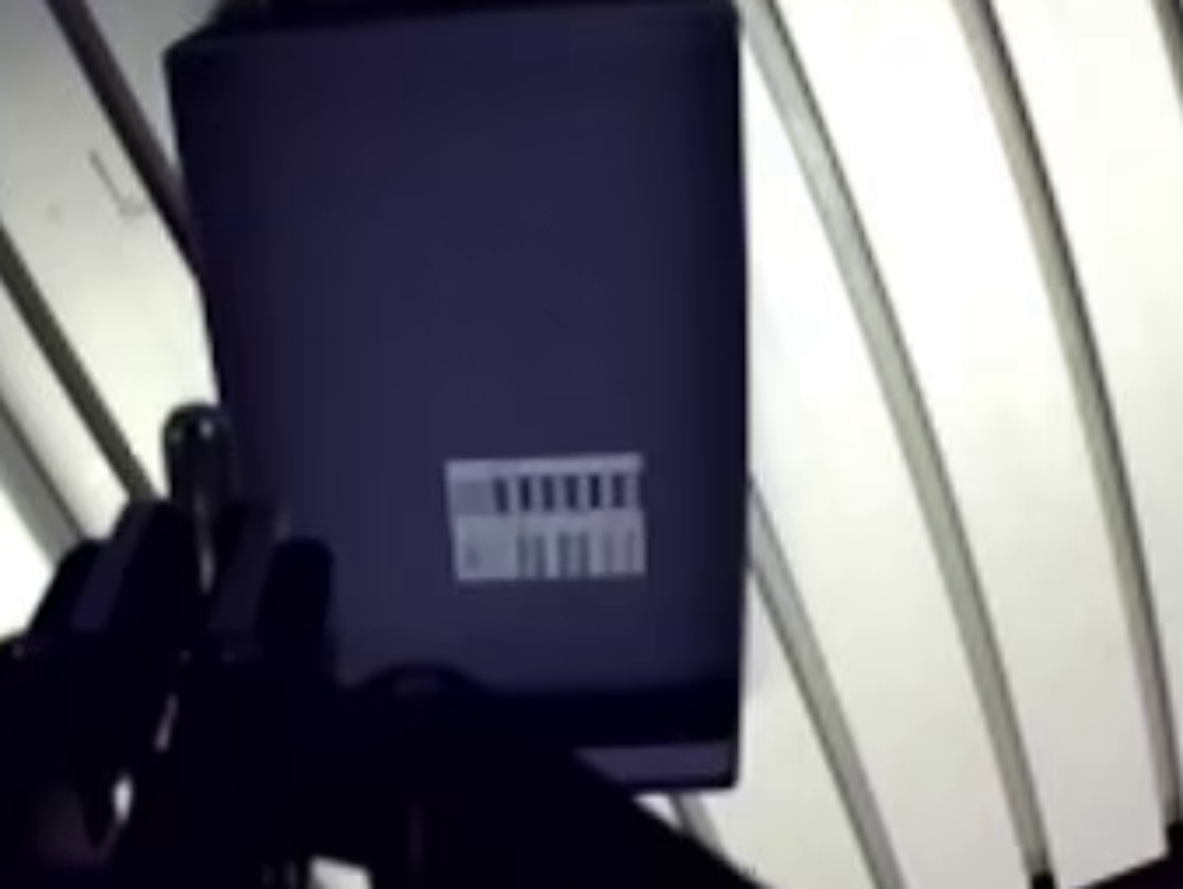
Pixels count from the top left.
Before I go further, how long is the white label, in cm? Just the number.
5.1

